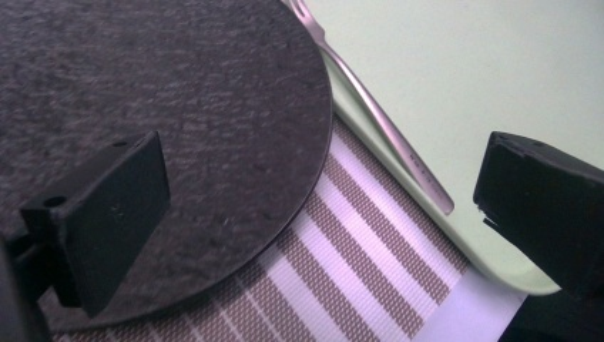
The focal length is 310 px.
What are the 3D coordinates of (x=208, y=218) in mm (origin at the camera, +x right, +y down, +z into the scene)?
(-41, 21, 134)

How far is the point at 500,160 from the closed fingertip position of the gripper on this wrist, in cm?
5.5

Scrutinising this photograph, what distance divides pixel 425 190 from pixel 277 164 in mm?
87

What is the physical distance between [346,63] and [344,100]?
0.031 m

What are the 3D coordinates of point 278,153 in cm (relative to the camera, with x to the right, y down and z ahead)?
(-1.2, -0.9, 15.1)

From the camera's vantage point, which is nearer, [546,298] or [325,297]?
[325,297]

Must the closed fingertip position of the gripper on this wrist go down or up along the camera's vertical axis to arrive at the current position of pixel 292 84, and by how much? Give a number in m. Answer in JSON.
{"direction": "up", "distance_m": 0.042}

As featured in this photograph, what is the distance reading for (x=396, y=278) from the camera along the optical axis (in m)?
0.155

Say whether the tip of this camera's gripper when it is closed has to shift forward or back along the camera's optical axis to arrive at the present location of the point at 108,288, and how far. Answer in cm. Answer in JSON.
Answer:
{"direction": "back", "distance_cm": 4.2}

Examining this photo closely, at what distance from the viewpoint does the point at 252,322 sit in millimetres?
134

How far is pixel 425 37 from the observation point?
0.233m

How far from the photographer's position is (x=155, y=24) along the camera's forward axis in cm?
17.7

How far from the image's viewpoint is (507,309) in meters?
0.160

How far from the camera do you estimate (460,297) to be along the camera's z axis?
15.8cm

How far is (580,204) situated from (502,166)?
0.019 metres

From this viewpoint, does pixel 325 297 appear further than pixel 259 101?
No

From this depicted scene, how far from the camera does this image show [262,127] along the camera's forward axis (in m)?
0.159

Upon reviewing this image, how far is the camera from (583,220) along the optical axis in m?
0.064

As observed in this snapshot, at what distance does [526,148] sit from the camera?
0.075m

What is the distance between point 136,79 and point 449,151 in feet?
0.613

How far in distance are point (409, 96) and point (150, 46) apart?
0.529 ft

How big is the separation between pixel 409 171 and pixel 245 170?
9.4 cm

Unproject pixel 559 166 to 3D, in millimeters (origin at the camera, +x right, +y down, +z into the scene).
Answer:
(57, -1, 68)

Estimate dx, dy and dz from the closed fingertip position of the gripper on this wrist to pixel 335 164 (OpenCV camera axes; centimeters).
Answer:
(1.4, 0.1, 6.7)

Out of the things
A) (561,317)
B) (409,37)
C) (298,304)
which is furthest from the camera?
(409,37)

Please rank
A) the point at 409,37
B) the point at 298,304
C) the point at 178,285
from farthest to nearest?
the point at 409,37 → the point at 298,304 → the point at 178,285

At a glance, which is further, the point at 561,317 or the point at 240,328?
the point at 561,317
